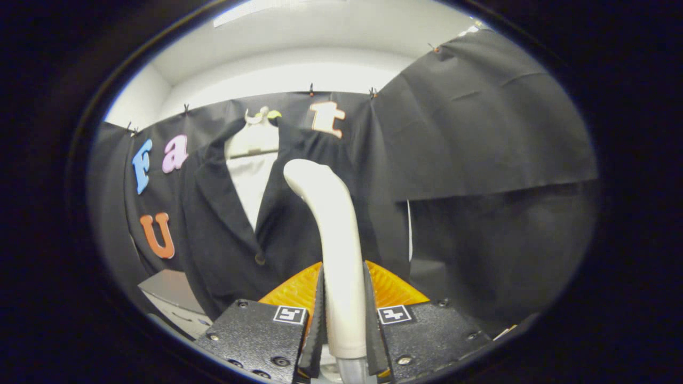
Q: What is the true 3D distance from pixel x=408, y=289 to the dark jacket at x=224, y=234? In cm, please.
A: Roughly 31.5 centimeters.
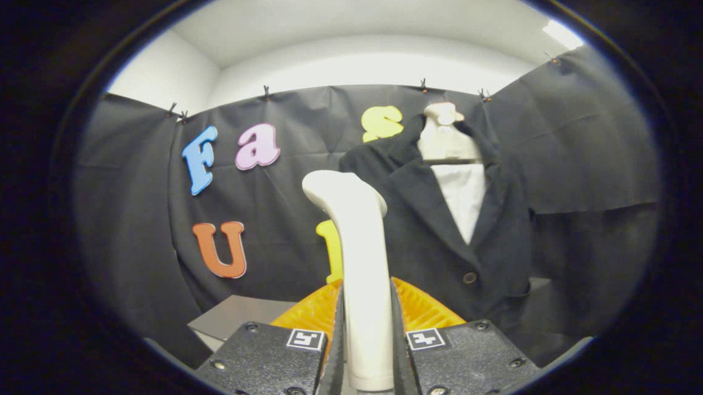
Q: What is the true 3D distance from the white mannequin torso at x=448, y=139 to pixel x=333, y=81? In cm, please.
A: Roughly 78.4 centimeters.
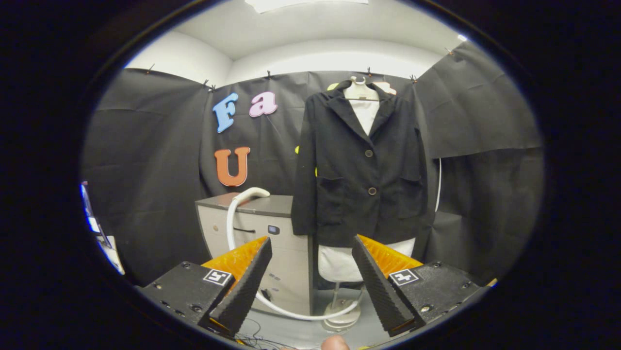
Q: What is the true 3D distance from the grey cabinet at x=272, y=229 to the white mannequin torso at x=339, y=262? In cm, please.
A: Roughly 26.8 centimeters.
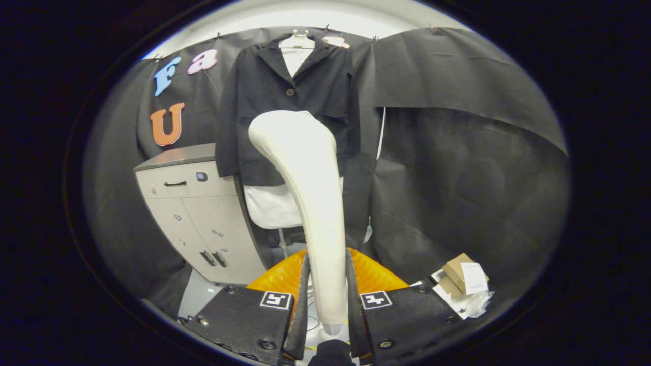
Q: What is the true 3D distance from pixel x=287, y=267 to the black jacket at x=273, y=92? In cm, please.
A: Roughly 45.5 centimeters.
